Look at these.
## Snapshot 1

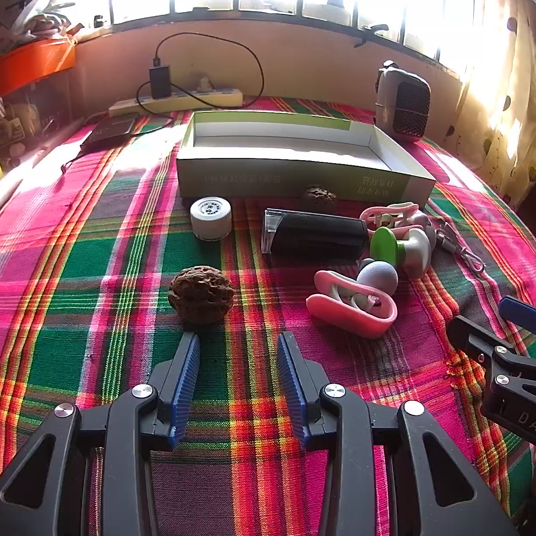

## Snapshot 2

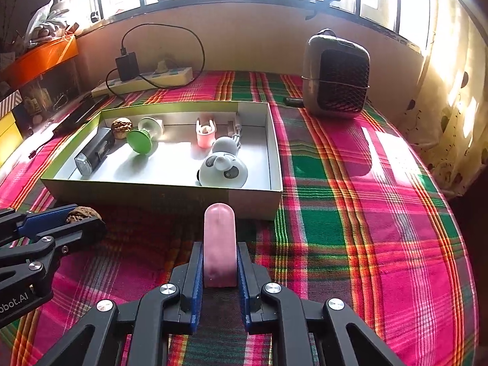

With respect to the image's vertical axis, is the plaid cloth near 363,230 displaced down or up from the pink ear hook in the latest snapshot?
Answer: down
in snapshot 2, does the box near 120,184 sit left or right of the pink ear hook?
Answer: left
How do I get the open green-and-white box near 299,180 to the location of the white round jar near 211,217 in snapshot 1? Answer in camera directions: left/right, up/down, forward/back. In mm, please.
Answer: left 66, down 40, back 36
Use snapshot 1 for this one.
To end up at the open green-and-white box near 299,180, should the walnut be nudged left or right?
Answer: right
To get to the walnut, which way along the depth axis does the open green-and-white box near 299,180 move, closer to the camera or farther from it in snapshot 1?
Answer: closer
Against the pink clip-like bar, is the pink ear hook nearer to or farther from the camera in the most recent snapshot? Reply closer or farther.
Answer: farther
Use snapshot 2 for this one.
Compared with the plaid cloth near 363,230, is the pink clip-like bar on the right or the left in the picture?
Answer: left
